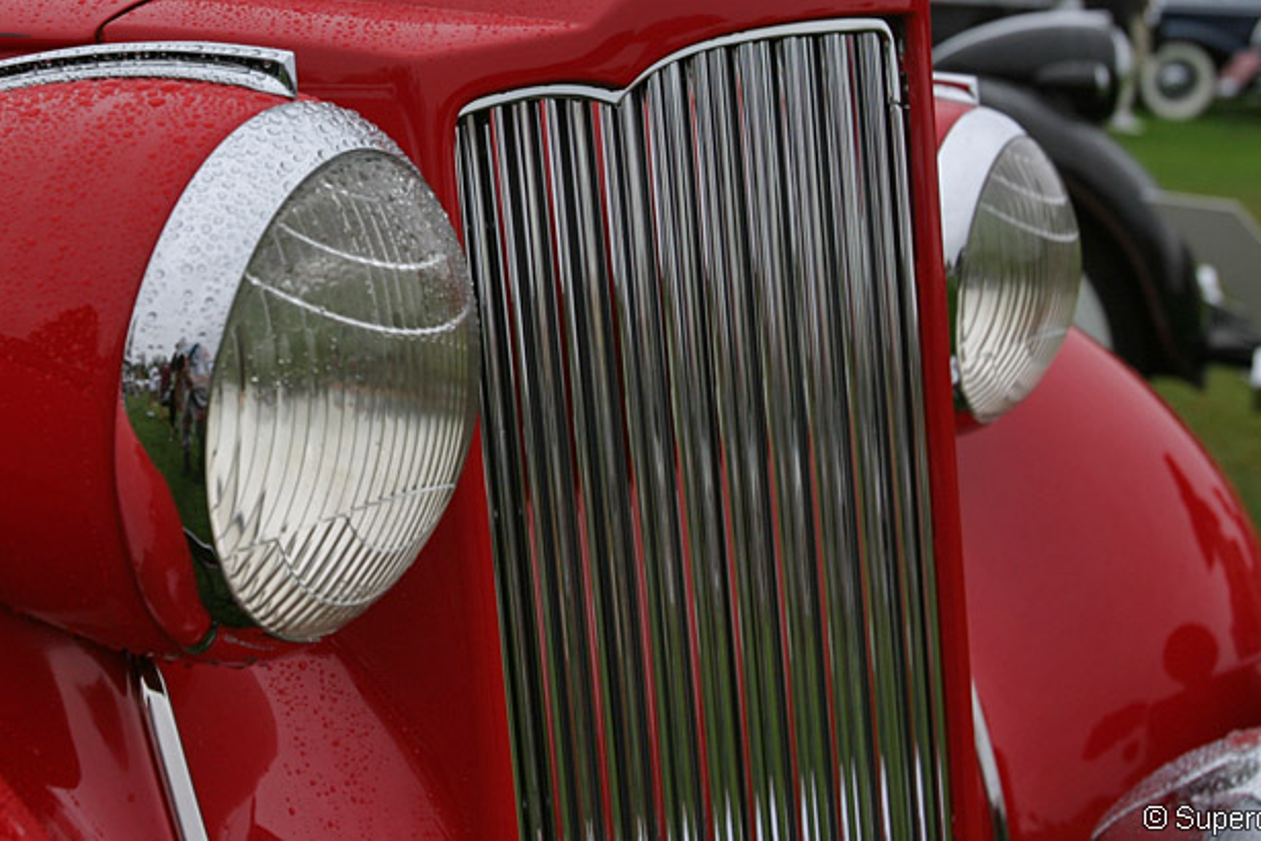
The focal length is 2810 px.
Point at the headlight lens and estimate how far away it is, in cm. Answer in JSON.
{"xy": [306, 368], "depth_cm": 124.8}
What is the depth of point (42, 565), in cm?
126.9
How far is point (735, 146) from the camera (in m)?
1.508
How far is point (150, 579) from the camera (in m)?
1.242
